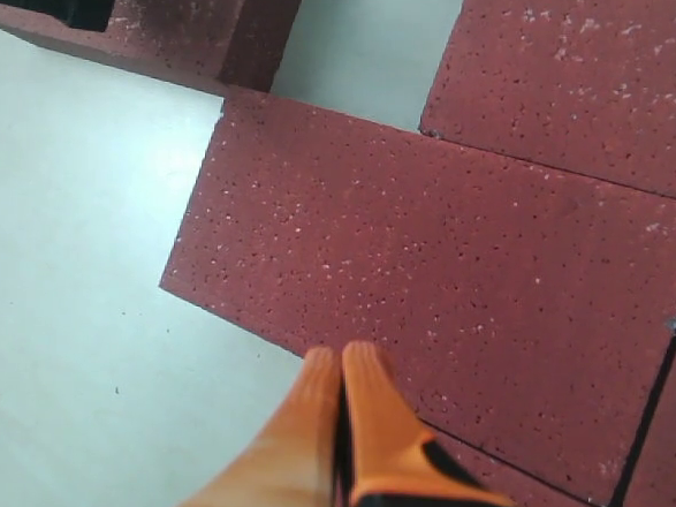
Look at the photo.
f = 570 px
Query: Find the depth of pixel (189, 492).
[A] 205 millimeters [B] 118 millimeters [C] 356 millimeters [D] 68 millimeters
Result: [C]
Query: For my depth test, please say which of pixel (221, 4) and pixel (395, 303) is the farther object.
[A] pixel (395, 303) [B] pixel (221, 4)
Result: [B]
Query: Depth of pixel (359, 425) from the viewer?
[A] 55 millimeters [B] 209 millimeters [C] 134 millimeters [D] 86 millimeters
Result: [D]
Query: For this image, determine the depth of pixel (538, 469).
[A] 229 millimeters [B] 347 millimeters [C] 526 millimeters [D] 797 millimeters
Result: [A]
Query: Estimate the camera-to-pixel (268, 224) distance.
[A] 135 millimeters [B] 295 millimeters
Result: [B]
